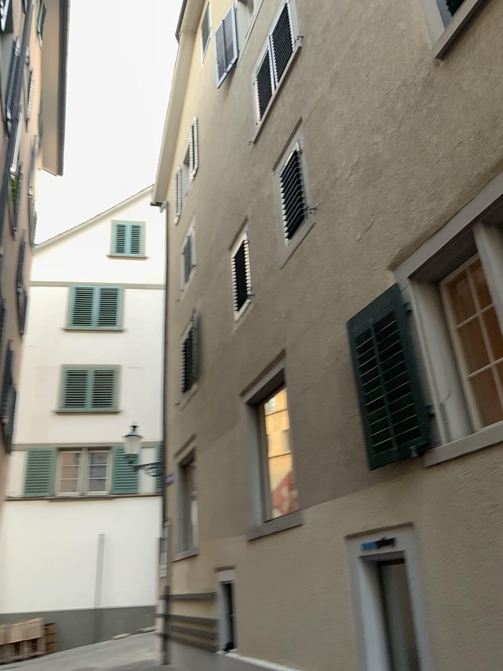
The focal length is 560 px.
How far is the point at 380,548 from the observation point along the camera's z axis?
457cm

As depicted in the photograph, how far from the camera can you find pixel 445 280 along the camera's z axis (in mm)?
4715

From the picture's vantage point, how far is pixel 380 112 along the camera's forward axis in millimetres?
4906

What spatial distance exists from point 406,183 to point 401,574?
3090 mm

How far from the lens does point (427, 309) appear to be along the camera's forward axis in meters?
4.50

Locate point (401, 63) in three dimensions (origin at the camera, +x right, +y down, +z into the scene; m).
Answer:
(1.23, -2.25, 4.67)

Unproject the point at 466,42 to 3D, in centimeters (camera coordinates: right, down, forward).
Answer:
(156, -213, 412)

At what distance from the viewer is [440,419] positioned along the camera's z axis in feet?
13.6

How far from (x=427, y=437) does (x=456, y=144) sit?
2.16 m

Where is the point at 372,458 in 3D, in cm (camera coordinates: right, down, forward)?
(99, 104, 467)

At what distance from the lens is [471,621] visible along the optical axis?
3529 mm

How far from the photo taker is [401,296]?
4.58m

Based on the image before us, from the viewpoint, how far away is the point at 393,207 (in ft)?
15.6

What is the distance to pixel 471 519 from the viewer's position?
11.9 feet
